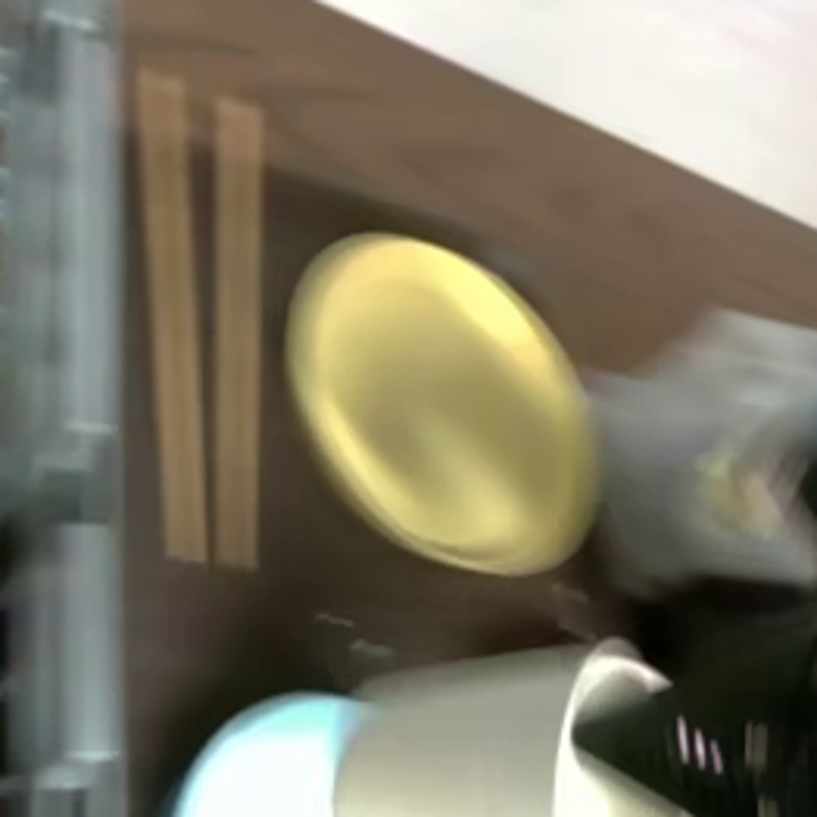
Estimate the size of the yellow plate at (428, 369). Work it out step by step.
Real size: about 18.9 cm
Opposite edges: (360, 239), (526, 571)
Size in the image = sqrt((526 - 360)^2 + (571 - 239)^2) = 371 px
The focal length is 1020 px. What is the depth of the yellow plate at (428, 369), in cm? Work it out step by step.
Distance from the camera = focal length * real size / size in the image = 1020 * 18.9 / 371 = 52.0 cm
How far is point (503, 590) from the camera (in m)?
0.51
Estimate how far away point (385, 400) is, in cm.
51.2
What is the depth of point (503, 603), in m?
0.51
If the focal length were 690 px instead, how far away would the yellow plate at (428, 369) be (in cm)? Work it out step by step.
Distance from the camera = focal length * real size / size in the image = 690 * 18.9 / 371 = 35.2 cm
